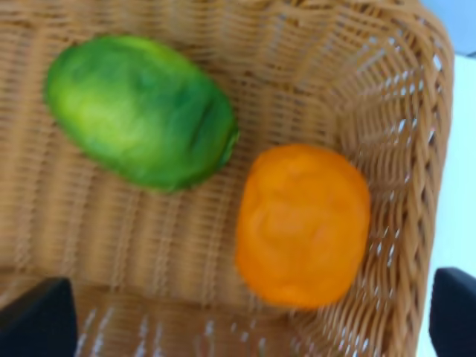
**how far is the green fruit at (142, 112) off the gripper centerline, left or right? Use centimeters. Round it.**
4 left

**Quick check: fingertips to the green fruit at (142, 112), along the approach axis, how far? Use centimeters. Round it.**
9

